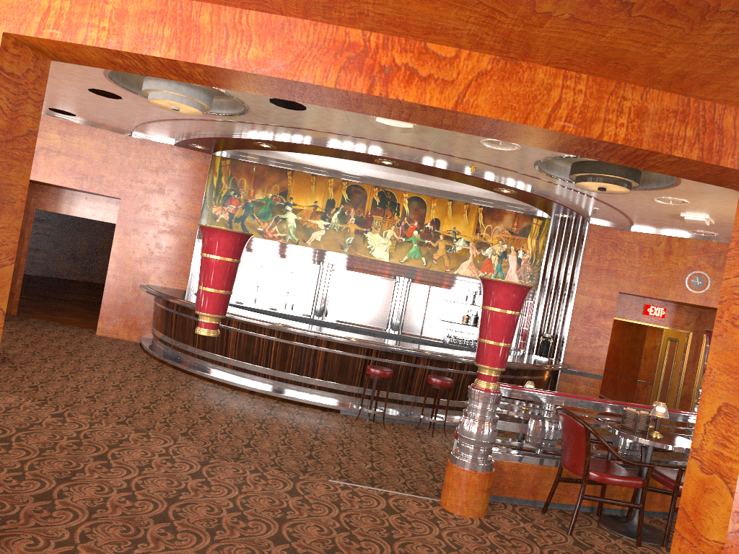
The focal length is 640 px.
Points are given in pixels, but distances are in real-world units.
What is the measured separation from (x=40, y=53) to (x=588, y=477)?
4.03 m

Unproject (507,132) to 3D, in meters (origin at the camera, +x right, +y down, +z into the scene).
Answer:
(0.48, -0.53, 2.21)

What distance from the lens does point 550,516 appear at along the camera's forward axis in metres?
4.67

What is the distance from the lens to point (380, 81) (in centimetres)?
206

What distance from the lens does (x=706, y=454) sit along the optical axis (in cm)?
234

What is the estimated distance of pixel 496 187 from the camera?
9472 mm

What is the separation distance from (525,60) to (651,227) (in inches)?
388

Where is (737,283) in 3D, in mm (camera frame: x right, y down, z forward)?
(1350, -7, 2344)

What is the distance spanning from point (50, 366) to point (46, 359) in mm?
404

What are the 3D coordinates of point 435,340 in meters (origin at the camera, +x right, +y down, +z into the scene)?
(1.19, 0.99, 11.56)

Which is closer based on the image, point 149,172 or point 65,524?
point 65,524

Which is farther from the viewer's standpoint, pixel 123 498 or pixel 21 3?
pixel 123 498

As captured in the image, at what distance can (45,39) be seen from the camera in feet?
6.97

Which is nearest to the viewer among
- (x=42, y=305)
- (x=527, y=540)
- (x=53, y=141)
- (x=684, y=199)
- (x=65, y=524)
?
(x=65, y=524)

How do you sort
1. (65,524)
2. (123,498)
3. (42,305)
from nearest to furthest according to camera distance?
(65,524) → (123,498) → (42,305)

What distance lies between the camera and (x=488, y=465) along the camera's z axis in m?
4.37

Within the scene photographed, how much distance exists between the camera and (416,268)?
11621mm

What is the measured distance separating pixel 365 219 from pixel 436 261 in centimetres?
150

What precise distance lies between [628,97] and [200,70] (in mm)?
1420

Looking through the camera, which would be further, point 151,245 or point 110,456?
point 151,245

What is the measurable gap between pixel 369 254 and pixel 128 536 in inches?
345

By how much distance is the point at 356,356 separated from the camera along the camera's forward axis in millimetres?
8726

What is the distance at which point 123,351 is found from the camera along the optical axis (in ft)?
33.5
